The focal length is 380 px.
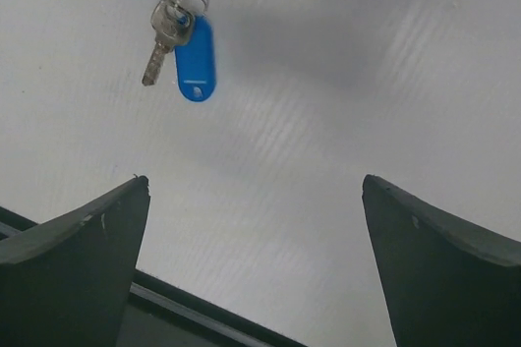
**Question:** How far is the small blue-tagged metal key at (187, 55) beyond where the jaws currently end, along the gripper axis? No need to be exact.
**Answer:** 9 cm

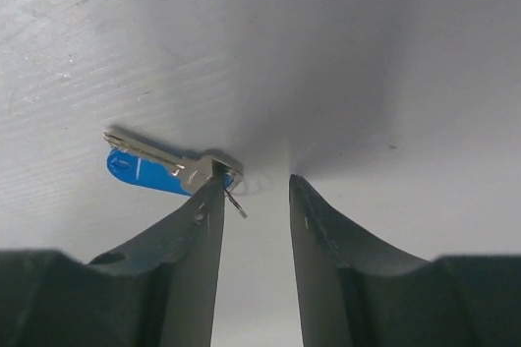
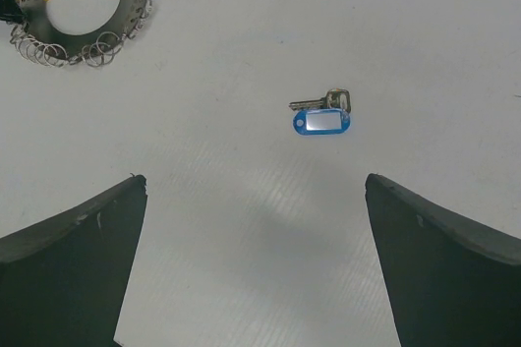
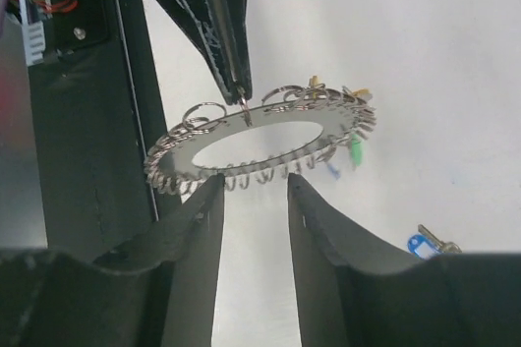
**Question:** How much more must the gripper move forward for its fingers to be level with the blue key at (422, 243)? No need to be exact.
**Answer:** 9 cm

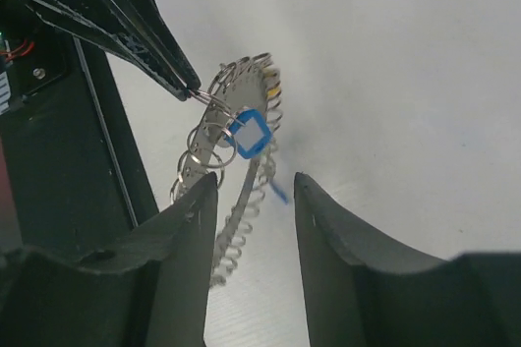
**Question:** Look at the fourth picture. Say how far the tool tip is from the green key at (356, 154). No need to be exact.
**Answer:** 31 cm

